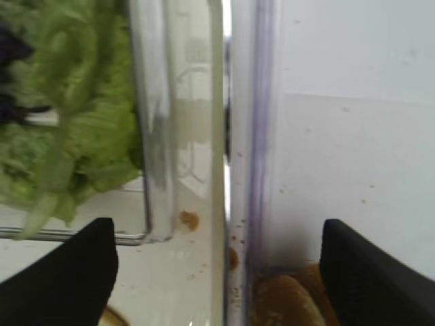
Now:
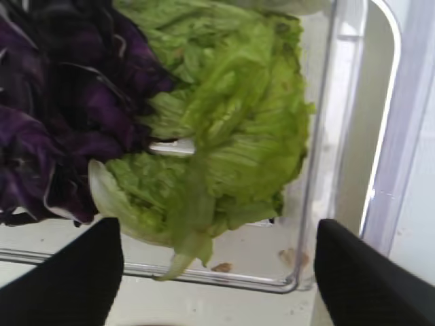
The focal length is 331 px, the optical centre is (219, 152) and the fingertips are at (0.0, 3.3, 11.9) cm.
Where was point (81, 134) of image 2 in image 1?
out of view
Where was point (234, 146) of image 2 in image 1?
[96, 110]
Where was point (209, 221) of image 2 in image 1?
[66, 182]
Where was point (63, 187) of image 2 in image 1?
out of view
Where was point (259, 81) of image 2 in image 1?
[89, 38]
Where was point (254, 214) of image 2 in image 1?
[119, 175]
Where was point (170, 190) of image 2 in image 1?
[41, 158]
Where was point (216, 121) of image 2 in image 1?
[70, 85]
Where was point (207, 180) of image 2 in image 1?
[66, 144]
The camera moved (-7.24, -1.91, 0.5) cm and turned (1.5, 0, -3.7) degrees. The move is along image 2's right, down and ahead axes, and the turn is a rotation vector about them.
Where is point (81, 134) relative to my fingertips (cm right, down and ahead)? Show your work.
Same point in image 1: out of view, so can't triangulate
Depth by eye ≈ 17.3 cm
Right of the camera = (x - centre x) × depth / focal length = (81 - 219) × 17.3 / 331 = -7.2 cm
Down from the camera = (y - centre y) × depth / focal length = (134 - 152) × 17.3 / 331 = -0.9 cm
Offset = (right, down, depth) - fingertips = (-7.2, -0.9, 17.3) - (0.0, 3.3, 11.9) = (-7.2, -4.2, 5.4) cm
Between the fingers? no
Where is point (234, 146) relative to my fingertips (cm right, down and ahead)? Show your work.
Same point in image 1: (96, 110)
Lens distortion: small
With the camera's turn undone = (96, 110) rotated by (-1.5, 0, 3.7) degrees = (99, 111)
Parallax in x = 99 - 234 = -135 px
Pixels from centre = 99 - 219 = -120 px
Depth = (focal length × move right - pixels from centre × move ahead) / parallax = (331 × (-7.24) - (-120) × 0.5) / (-135) = (-2396.44 - (-60)) / (-135) = -2336.44 / (-135) = 17.3 cm
Right of the camera = (x - centre x) × depth / focal length = (234 - 219) × 17.3 / 331 = 0.8 cm
Down from the camera = (y - centre y) × depth / focal length = (146 - 152) × 17.3 / 331 = -0.3 cm
Offset = (right, down, depth) - fingertips = (0.8, -0.3, 17.3) - (0.0, 3.3, 11.9) = (0.8, -3.6, 5.4) cm
Between the fingers? no
